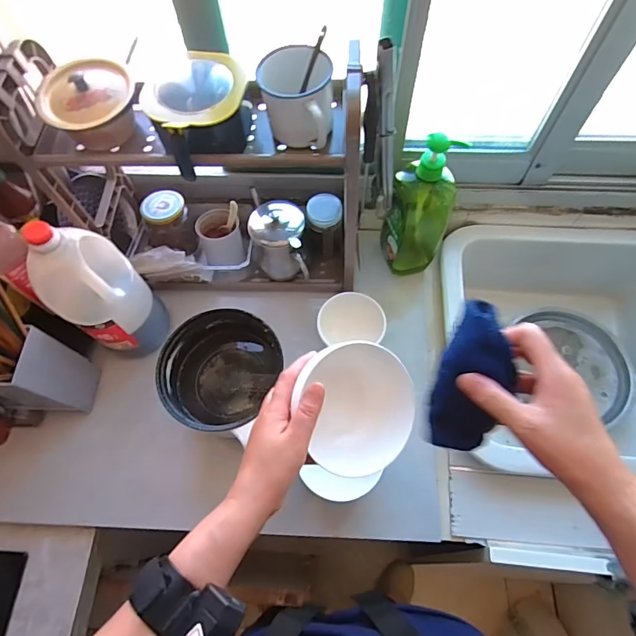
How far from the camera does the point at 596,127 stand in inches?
32.30

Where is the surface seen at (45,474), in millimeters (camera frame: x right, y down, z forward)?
(-447, 256, 685)

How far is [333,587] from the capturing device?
4.105 ft

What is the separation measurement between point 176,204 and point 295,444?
515 mm

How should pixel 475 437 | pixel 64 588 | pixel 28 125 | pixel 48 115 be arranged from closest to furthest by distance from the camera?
pixel 475 437
pixel 48 115
pixel 28 125
pixel 64 588

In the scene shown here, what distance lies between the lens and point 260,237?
699 millimetres

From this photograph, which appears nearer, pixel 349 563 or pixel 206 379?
pixel 206 379

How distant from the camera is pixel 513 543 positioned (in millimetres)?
592

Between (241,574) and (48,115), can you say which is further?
(241,574)

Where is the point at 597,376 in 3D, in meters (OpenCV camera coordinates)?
(0.558, 0.117, 0.836)

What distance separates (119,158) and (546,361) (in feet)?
1.78

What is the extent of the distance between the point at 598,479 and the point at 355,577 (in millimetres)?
1186

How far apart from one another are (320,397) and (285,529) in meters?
0.40

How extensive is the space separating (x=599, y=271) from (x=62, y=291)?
3.440 feet

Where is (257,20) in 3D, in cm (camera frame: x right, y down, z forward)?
(-9.7, -47.7, 67.2)

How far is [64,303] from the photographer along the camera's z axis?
1.858 feet

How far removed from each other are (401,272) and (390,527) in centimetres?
43.7

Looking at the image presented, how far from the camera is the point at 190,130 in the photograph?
46.6 cm

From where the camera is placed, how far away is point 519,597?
48.05 inches

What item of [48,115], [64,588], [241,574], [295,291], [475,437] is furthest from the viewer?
[241,574]

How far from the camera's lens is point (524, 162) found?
0.70 metres

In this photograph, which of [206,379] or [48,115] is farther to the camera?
[206,379]

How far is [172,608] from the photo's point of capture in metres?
0.30
